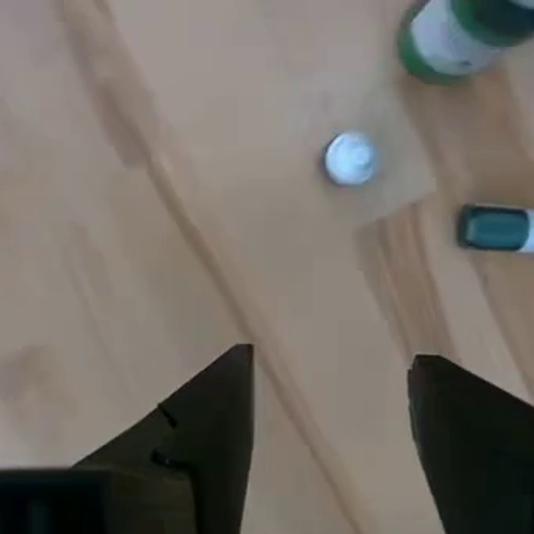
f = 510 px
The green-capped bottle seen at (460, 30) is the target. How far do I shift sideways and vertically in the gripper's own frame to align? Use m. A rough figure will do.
0.04m right, 0.07m up
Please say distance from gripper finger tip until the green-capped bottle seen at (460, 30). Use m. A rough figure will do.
0.11m
